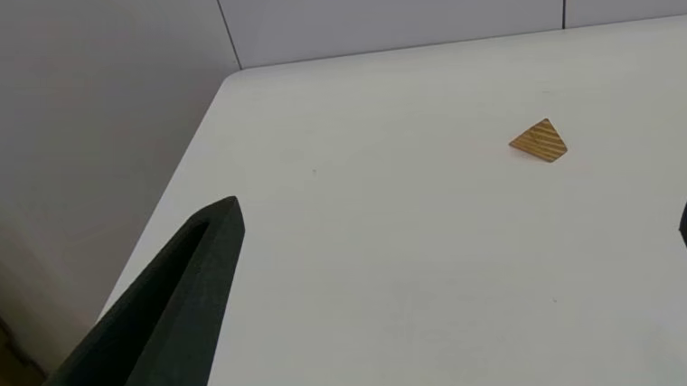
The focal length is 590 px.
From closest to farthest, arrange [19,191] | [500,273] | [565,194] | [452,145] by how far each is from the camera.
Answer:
[500,273] < [565,194] < [452,145] < [19,191]

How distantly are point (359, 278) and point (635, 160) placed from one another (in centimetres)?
25.1

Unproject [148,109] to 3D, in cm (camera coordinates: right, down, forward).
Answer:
(-25.2, -10.8, 82.2)

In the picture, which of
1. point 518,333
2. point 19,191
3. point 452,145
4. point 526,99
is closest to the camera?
point 518,333

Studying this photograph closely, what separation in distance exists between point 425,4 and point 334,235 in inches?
14.32

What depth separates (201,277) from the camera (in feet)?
0.320

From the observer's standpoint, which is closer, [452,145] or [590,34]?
[452,145]

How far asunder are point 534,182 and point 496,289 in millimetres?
126

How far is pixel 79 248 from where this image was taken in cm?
99.3

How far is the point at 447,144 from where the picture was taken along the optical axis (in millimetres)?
536

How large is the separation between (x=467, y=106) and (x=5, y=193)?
717 mm

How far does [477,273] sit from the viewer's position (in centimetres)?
39.4

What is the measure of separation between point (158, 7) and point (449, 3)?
1.116 ft

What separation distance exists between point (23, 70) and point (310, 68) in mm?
362

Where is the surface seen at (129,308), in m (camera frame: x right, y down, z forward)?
(-0.031, 0.017, 0.090)

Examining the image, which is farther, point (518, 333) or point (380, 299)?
point (380, 299)

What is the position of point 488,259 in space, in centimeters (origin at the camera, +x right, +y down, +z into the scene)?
(10.3, 4.7, 40.2)

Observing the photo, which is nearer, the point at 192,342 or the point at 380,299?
the point at 192,342

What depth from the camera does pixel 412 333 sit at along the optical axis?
1.191 ft

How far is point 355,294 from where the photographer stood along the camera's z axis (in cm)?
40.3

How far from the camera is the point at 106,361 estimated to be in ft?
0.274

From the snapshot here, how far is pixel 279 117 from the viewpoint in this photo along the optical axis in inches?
25.31

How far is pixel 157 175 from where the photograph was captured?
0.888m
